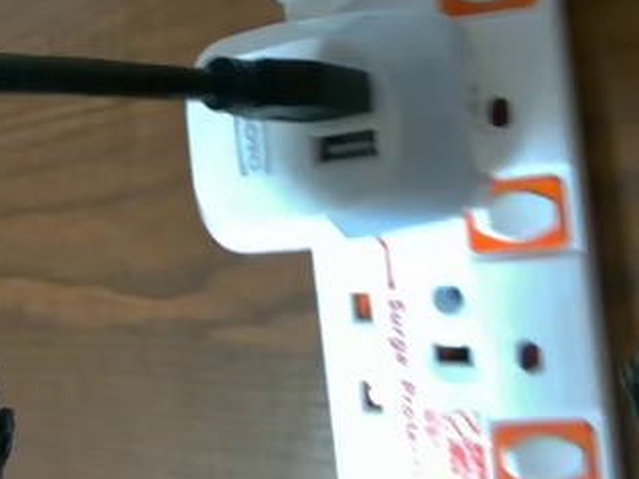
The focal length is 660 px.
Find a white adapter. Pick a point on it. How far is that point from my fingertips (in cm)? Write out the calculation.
Where the fingertips would meet: at (290, 402), depth ≈ 9.5 cm
White adapter: at (431, 206), depth ≈ 12.5 cm
Ahead = object depth - fingertip depth = 12.5 - 9.5 = 3.0 cm
Right of the fingertips ≈ 2.7 cm
Down from the fingertips ≈ -2.6 cm
Total distance = √(ahead² + right² + down²) = √(3.0² + 2.7² + (-2.6)²) = 4.8 cm
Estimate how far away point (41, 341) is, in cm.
26.9
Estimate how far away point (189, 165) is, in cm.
22.5
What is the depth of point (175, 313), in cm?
23.0
